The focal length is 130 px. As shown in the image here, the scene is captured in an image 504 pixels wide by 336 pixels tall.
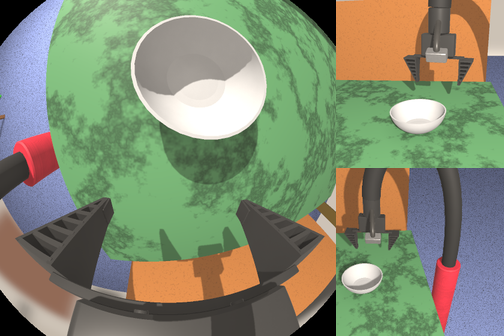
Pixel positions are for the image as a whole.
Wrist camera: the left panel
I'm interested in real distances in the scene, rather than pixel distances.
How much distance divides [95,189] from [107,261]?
7.585 ft

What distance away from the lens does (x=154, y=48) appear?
84mm

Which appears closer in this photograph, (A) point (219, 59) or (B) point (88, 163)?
(A) point (219, 59)

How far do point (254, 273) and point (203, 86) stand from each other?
0.55 m

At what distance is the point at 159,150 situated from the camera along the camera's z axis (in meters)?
0.15

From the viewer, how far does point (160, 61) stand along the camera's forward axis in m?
0.10

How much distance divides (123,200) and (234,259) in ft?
1.51

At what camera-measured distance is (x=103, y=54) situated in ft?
0.32

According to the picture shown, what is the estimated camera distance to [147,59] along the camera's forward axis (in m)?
0.09

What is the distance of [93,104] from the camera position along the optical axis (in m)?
0.12

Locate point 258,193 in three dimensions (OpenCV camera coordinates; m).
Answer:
(0.153, 0.043, 0.179)

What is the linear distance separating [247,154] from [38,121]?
1607 millimetres

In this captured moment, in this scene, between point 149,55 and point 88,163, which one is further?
point 88,163

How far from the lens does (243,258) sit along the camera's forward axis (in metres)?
0.34

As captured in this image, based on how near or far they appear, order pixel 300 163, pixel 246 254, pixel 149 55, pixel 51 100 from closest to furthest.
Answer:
pixel 149 55 < pixel 51 100 < pixel 300 163 < pixel 246 254

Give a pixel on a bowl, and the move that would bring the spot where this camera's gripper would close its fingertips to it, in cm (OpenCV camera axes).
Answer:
[199, 77], offset (2.6, -13.0, 2.0)

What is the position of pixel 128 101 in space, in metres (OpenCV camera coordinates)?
(-0.044, -0.073, 0.125)

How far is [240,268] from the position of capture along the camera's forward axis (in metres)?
0.30
